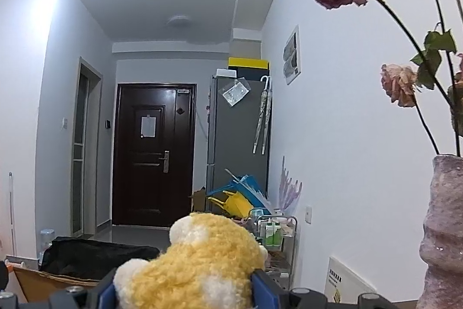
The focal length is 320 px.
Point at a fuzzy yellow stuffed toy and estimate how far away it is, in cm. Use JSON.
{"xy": [183, 304], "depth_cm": 10.9}
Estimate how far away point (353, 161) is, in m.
1.133
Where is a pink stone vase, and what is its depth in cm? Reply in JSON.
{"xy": [460, 251], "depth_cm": 28.6}
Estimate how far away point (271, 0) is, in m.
2.540
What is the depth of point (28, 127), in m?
2.434
